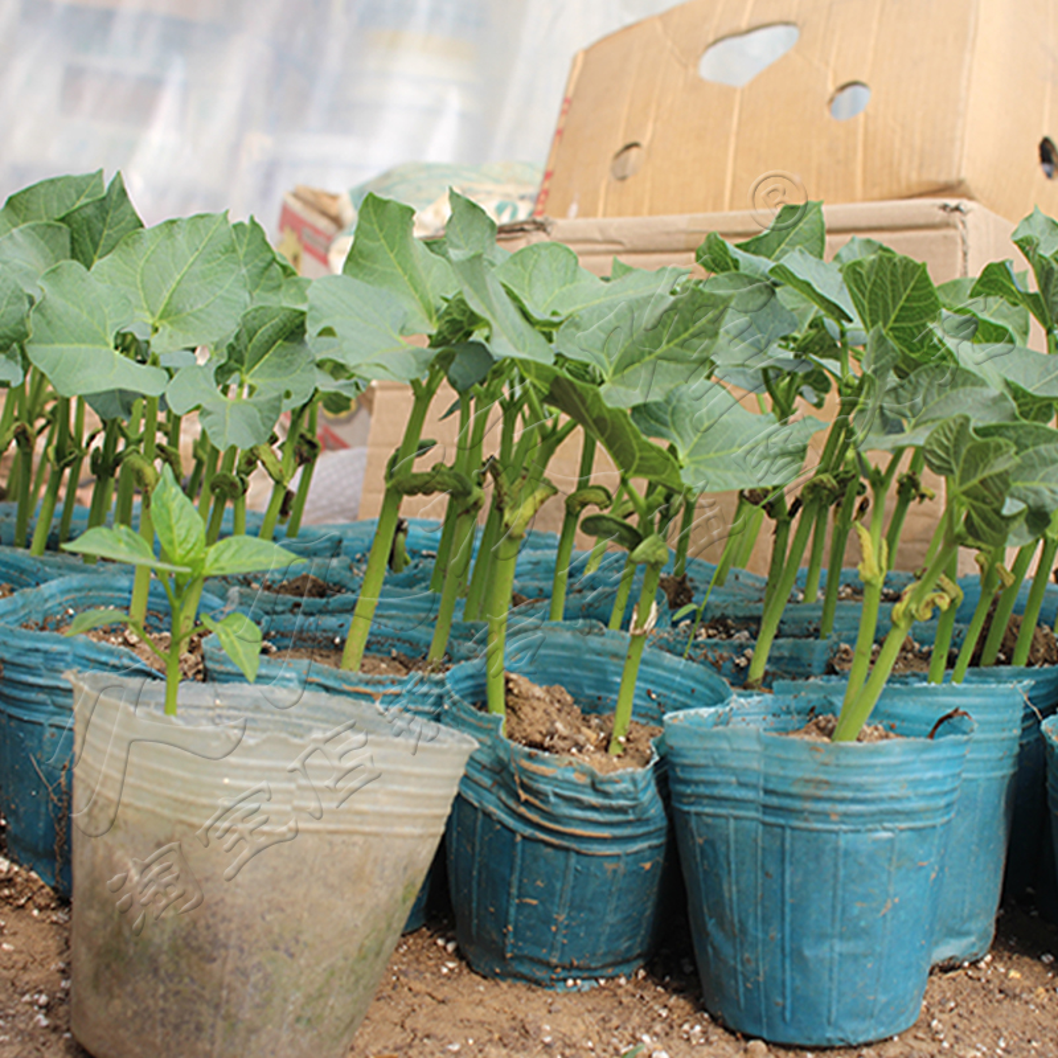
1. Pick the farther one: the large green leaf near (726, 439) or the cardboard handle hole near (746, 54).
That would be the cardboard handle hole.
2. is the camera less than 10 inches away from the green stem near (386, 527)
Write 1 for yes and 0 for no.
0
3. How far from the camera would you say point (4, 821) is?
Maybe 25.2 inches.
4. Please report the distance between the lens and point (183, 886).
It's 19.4 inches away.
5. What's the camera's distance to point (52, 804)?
Depth: 24.2 inches.
